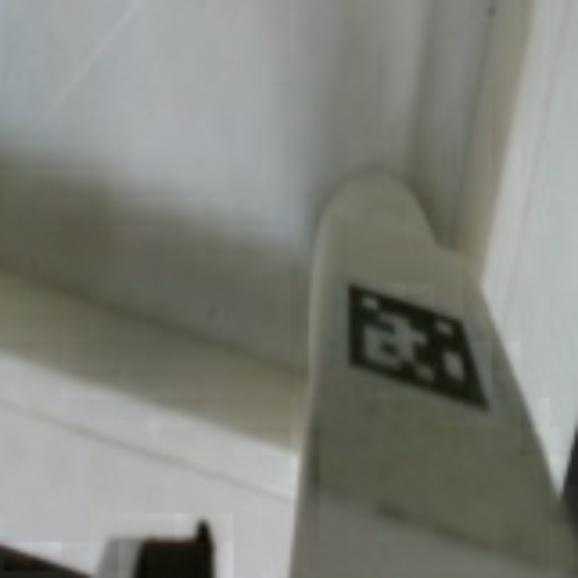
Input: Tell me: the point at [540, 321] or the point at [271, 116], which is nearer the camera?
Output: the point at [540, 321]
